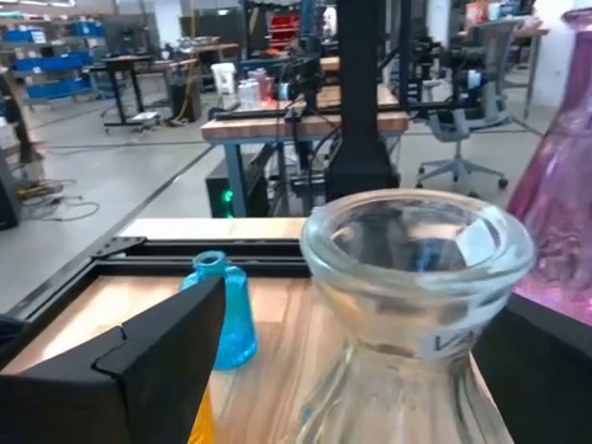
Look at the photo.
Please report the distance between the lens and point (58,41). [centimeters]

Roughly 519.1 centimetres.

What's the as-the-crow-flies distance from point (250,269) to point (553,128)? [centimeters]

Best guess: 42.2 centimetres.

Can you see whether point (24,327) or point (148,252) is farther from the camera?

I think point (148,252).

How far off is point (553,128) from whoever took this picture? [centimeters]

About 16.7 centimetres.

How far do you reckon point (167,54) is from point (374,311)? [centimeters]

The distance is about 611.9 centimetres.

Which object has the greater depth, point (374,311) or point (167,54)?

Point (167,54) is deeper.

